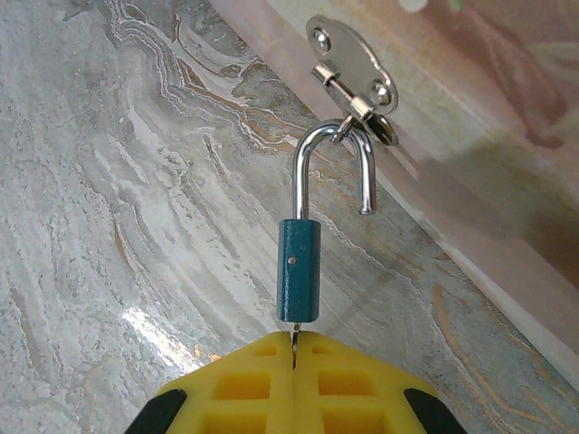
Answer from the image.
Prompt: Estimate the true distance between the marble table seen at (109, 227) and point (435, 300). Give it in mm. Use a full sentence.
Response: In the real scene, the marble table seen at (109, 227) and point (435, 300) are separated by 137 mm, point to point.

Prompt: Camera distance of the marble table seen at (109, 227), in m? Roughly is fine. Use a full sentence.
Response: Measured from the camera, the marble table seen at (109, 227) is 0.16 m away.

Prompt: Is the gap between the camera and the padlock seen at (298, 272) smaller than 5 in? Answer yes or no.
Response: yes

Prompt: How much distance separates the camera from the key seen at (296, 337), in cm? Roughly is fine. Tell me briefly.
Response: The key seen at (296, 337) sits 9 cm from the camera.

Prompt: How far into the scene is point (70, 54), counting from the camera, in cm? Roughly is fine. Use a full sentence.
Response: Seen from the camera, point (70, 54) lies at a depth of 18 cm.

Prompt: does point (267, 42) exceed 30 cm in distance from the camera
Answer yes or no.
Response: no

